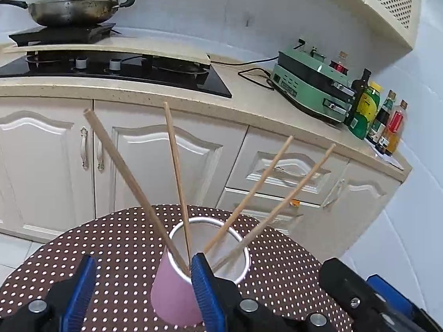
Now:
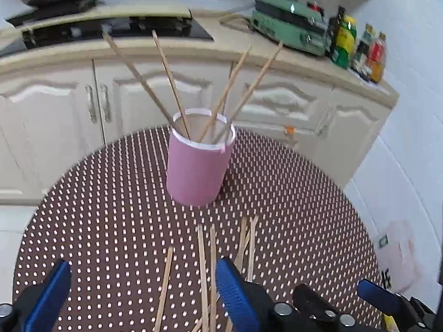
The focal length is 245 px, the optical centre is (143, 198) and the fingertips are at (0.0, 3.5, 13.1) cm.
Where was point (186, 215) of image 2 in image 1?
out of view
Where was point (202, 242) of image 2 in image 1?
out of view
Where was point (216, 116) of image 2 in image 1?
[228, 230]
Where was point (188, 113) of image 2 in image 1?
[192, 220]
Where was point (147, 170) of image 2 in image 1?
[138, 261]
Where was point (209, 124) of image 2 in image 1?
[216, 240]
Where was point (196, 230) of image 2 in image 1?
out of view
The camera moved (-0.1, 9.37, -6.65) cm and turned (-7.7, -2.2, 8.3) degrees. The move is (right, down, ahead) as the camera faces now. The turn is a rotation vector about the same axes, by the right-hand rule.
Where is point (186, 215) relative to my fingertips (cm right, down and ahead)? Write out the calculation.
Match in image 1: out of view, so can't triangulate
Depth ≈ 33.2 cm
Right of the camera ≈ 6.0 cm
Down from the camera ≈ 2.4 cm
Offset = (right, down, depth) − fingertips = (6.0, 2.4, 33.2) − (0.0, 3.5, 13.1) = (6.0, -1.1, 20.1) cm
Is that point where the fingertips would close? no
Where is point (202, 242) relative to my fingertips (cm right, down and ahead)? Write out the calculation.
Match in image 1: out of view, so can't triangulate
Depth ≈ 29.8 cm
Right of the camera ≈ 7.5 cm
Down from the camera ≈ 5.5 cm
Offset = (right, down, depth) − fingertips = (7.5, 5.5, 29.8) − (0.0, 3.5, 13.1) = (7.5, 2.0, 16.7) cm
Is that point where the fingertips would close? no
